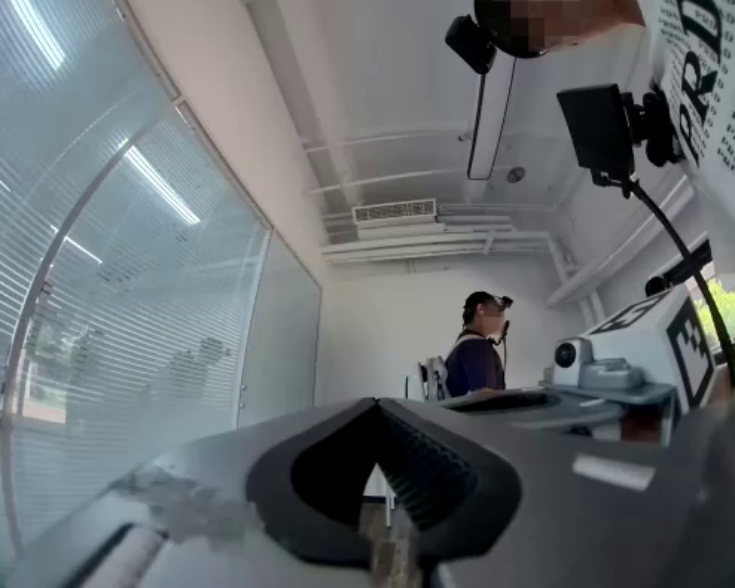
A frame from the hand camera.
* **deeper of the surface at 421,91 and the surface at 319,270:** surface at 319,270
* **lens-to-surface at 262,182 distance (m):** 1.33
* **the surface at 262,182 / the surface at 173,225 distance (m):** 0.75
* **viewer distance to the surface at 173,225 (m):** 0.75
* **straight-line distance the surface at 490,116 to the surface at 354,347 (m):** 2.31
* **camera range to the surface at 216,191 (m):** 0.97
